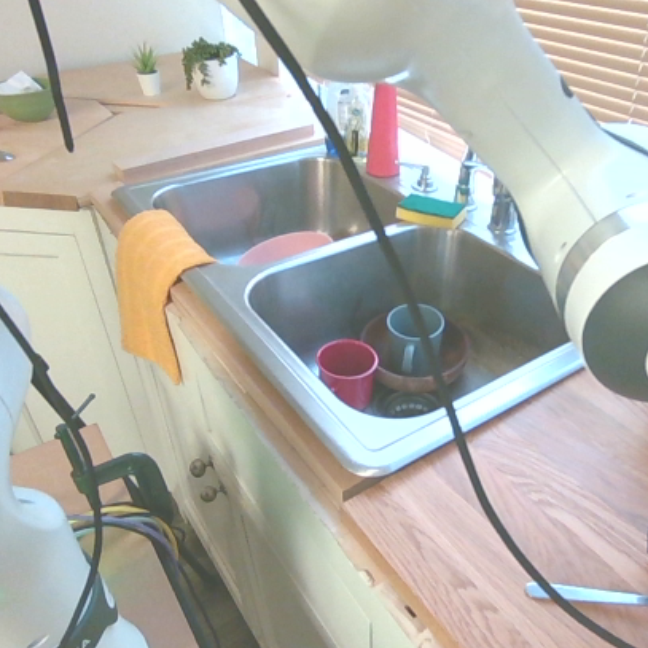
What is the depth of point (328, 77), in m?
0.25
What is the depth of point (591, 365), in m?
0.31
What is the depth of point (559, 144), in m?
0.36
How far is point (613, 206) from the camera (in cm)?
32.2
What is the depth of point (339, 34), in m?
0.22
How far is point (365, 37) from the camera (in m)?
0.22
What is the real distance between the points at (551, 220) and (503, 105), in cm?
6.9
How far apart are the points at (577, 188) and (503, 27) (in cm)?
9.7
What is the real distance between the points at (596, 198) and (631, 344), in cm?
9.1
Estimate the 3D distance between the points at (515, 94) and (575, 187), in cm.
6.3
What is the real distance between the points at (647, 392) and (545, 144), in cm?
15.0
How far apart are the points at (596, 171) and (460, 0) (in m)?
0.16
